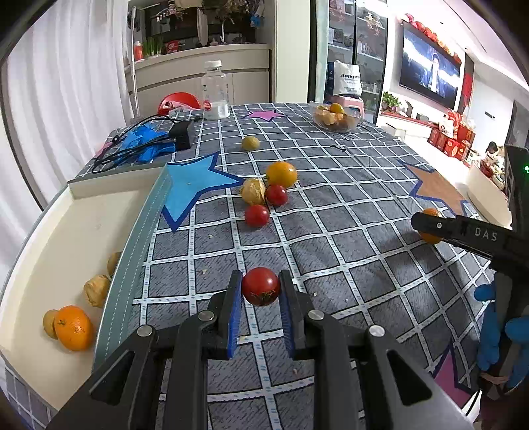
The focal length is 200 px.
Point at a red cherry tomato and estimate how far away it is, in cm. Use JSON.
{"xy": [260, 282], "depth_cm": 10.6}
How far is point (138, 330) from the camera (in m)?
0.064
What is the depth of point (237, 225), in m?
0.196
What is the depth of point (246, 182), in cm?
21.0
